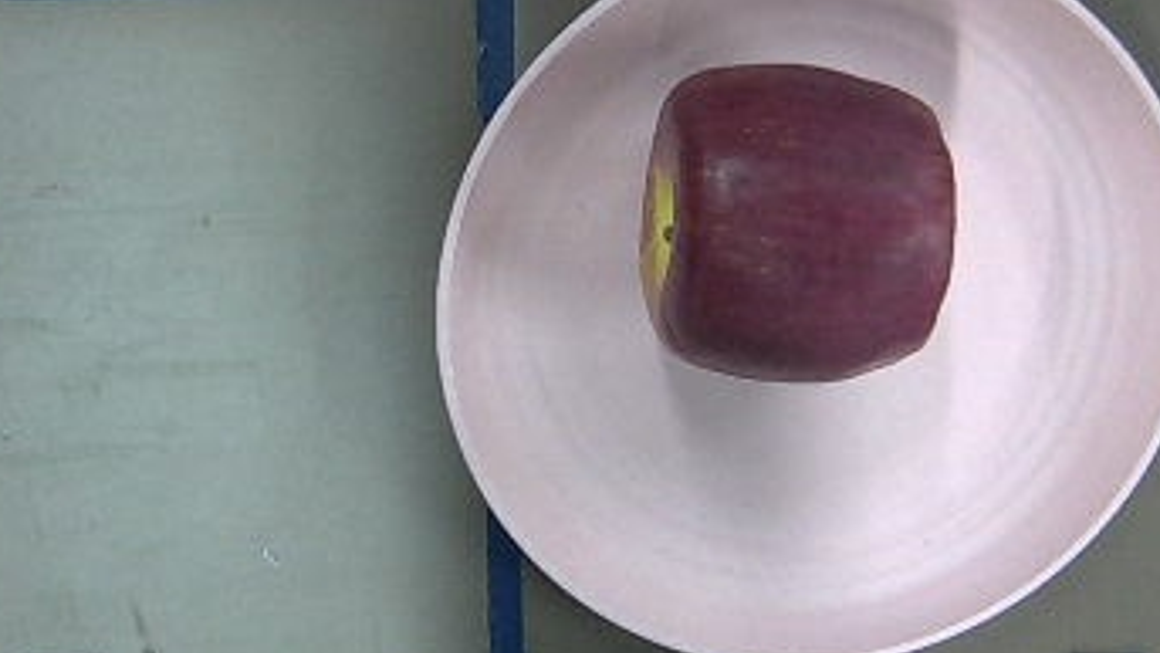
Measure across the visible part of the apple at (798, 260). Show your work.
Actual size ≈ 7.2 cm
Edges: (798, 65), (798, 380)
Apparent size = 380 − 65 = 315 px
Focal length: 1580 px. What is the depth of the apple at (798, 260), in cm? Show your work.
Distance = focal length × actual size ÷ apparent size = 1580 × 7.2 ÷ 315 = 36.1 cm
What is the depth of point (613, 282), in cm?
42.3
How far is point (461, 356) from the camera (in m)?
0.41
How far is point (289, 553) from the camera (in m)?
0.45
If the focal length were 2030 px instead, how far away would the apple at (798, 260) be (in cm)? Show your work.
Distance = focal length × actual size ÷ apparent size = 2030 × 7.2 ÷ 315 = 46.4 cm
